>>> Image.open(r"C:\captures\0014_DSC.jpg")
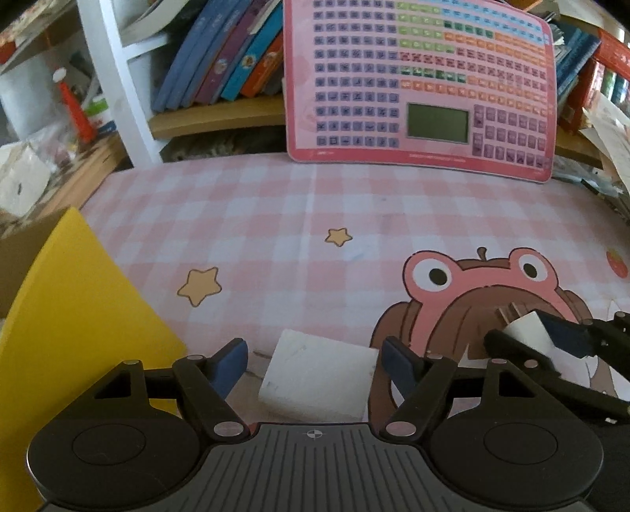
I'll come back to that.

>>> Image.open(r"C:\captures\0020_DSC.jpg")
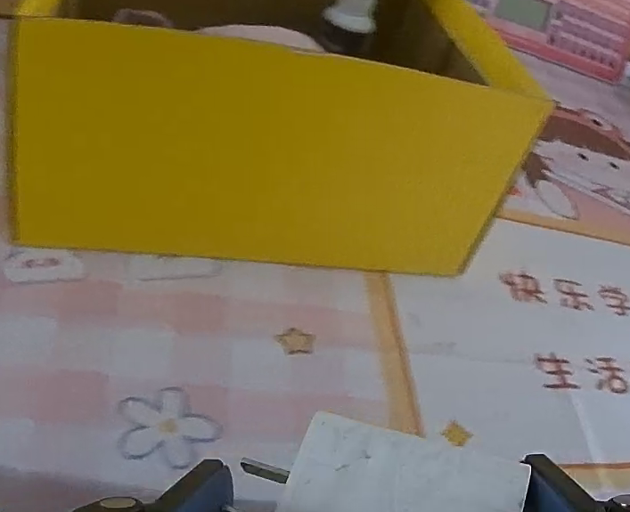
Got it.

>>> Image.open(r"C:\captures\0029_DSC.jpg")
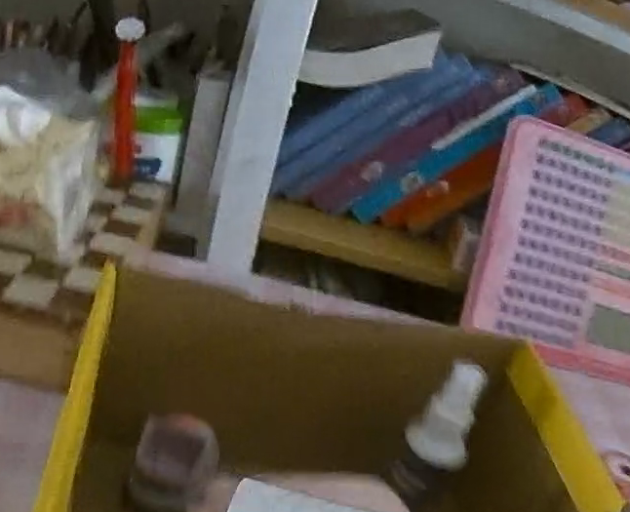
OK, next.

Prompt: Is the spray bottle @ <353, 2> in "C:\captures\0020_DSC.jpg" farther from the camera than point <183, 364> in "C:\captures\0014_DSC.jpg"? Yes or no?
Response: yes

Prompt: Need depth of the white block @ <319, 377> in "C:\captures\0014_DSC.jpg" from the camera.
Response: 126 millimetres

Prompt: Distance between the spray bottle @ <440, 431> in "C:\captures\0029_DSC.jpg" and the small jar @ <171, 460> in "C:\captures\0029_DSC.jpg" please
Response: 138 millimetres

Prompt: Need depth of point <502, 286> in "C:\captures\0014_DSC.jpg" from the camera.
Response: 186 millimetres

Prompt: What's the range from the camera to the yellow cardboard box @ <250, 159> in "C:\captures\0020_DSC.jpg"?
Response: 290 millimetres

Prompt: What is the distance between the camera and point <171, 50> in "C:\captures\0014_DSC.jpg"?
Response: 303 millimetres

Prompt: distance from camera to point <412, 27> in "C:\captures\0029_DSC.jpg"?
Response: 669 millimetres

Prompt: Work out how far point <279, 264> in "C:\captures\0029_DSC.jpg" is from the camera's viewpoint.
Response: 711 millimetres

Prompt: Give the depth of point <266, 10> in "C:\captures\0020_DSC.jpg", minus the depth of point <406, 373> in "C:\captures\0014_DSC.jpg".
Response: 344 millimetres

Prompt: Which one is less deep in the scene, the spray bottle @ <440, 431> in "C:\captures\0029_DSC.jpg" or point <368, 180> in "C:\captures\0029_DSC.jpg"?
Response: the spray bottle @ <440, 431> in "C:\captures\0029_DSC.jpg"

